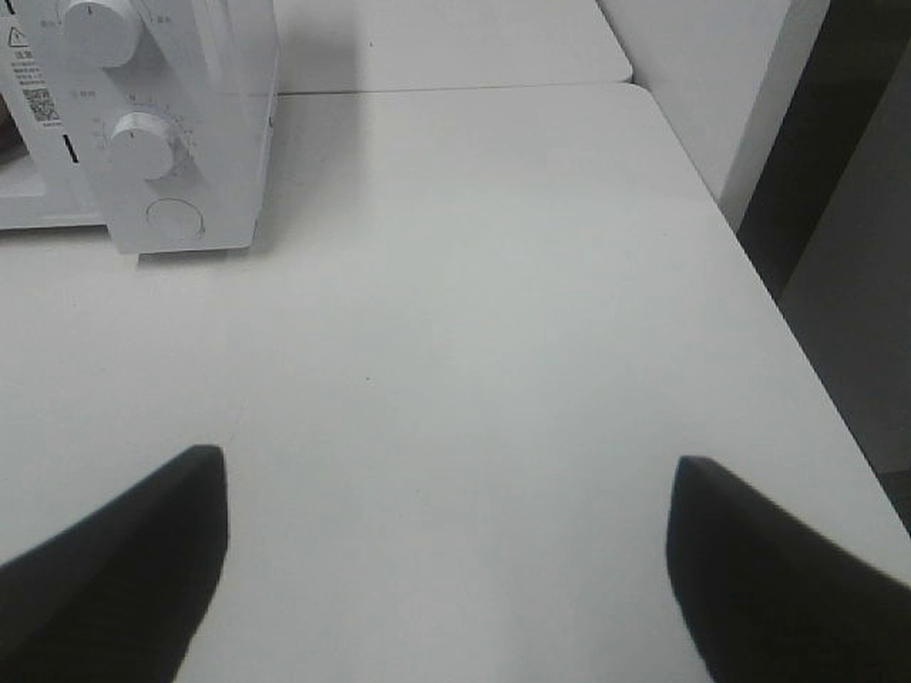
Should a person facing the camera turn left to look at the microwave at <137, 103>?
No.

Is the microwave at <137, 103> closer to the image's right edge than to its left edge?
No.

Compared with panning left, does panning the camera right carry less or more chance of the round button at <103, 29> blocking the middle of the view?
Less.

